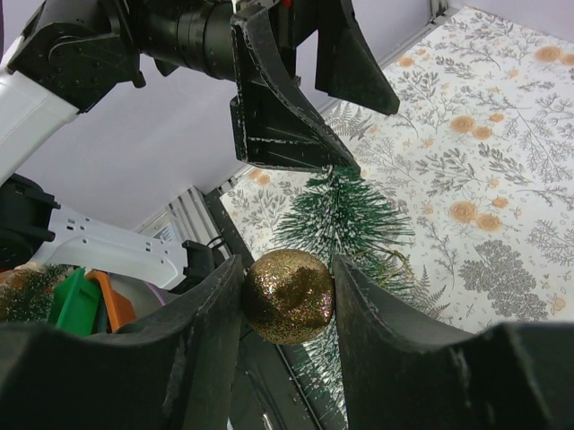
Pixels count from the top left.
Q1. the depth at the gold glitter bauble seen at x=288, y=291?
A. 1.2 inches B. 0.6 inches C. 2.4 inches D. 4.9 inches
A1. D. 4.9 inches

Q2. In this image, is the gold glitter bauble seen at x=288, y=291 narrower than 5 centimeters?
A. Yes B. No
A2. A. Yes

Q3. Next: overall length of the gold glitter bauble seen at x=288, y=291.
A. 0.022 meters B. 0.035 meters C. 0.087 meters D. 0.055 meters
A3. B. 0.035 meters

